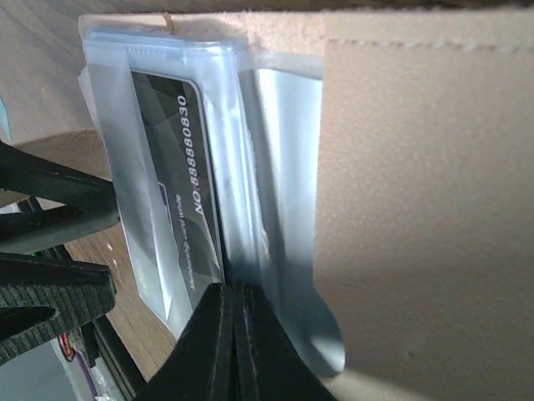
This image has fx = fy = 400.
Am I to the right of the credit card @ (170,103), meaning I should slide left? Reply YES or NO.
YES
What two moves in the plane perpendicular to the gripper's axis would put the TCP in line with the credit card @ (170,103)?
0.013 m left, 0.047 m up
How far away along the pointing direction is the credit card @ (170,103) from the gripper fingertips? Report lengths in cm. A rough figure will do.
1 centimeter
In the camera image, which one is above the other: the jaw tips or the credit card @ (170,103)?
the credit card @ (170,103)
